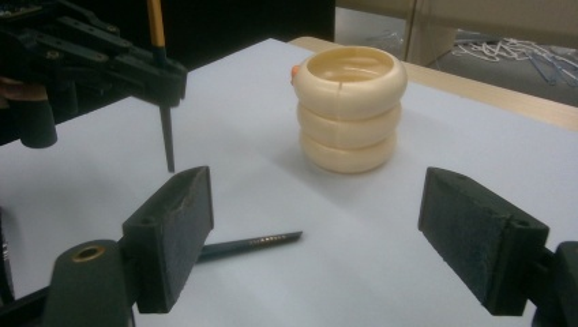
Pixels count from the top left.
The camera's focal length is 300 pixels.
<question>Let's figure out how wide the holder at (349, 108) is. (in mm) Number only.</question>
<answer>95</answer>
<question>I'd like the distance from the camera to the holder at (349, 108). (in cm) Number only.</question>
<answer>24.5</answer>
